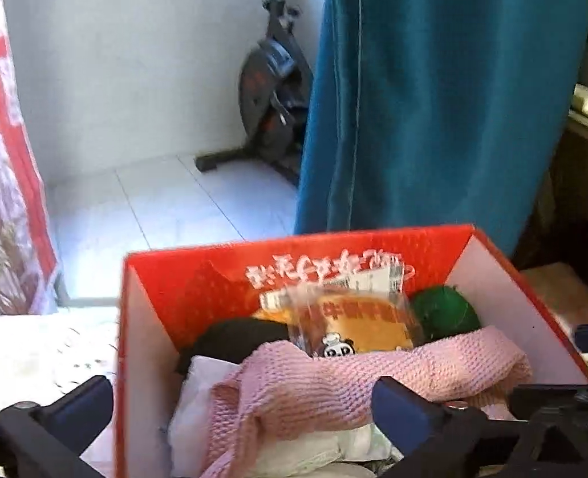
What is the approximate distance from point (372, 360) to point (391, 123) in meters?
0.235

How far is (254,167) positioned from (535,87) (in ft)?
5.186

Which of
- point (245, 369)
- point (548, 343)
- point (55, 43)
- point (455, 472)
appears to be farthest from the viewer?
point (55, 43)

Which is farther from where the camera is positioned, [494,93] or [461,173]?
[461,173]

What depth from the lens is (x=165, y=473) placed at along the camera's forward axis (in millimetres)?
209

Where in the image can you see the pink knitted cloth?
(363, 380)

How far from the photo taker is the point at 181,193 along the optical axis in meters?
1.656

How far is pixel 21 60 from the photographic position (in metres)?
1.357

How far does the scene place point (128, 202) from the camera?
5.214 ft

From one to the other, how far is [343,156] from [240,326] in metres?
0.182

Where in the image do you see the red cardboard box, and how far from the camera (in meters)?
[158, 306], 0.318 meters

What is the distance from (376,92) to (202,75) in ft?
5.215

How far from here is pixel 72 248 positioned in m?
1.327

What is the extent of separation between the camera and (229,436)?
0.188 m

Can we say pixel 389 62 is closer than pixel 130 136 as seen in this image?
Yes

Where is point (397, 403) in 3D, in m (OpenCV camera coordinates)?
(0.030, 0.046, 0.113)

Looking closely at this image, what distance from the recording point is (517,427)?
0.083 metres

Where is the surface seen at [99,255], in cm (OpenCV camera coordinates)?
(-63.8, 4.6, 130.5)

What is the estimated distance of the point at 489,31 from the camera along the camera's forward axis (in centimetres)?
32.4
